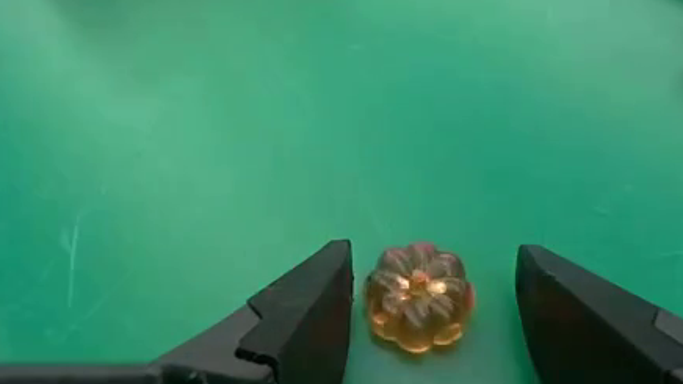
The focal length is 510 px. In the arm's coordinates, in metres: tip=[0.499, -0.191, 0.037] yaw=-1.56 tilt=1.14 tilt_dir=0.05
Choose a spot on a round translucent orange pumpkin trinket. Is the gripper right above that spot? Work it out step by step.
Round translucent orange pumpkin trinket: pixel (417, 297)
Going straight down, the gripper lands at: (438, 266)
Gap right in the image: about -0.005 m
Gap up in the image: about -0.008 m
Image right, in the arm's axes = (cos(yaw), sin(yaw)) = (cos(-1.56), sin(-1.56)) = (0.011, -1.000)
Image up, in the arm's axes = (-sin(yaw), cos(yaw)) = (1.000, 0.011)
Move = gap right * image right + gap up * image up = -0.005 * (0.011, -1.000) + (-0.008) * (1.000, 0.011) = (-0.008, 0.005) m
Goal = tip + move = (0.499, -0.191) + (-0.008, 0.005) = (0.491, -0.186) m
Length of the move = sqrt((-0.008)^2 + 0.005^2) = 0.009 m
Lined up (within 0.02 m)? 0.009 < 0.02, so yes
